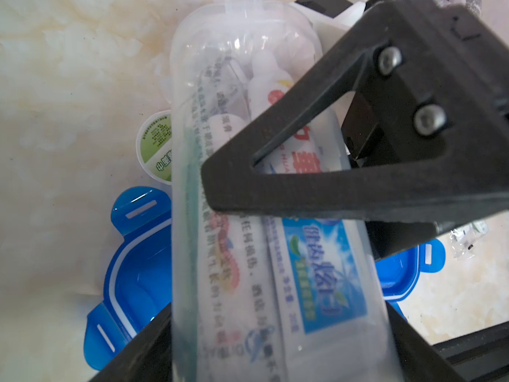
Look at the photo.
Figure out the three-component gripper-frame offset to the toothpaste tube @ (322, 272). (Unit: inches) Right 0.5 inches, then up 1.5 inches, then back 0.6 inches.
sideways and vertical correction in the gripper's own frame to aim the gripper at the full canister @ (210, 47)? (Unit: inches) Left 1.0 inches, then up 3.5 inches.
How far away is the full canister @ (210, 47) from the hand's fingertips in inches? 4.1 inches.
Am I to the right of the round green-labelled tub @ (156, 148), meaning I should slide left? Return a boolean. True
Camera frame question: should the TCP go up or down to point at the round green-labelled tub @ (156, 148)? Up.
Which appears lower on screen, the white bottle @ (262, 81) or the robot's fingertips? The robot's fingertips.
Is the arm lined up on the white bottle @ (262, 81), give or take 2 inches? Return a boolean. False
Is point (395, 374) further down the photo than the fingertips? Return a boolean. True.
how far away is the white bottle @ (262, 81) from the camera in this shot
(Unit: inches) 3.6 inches.
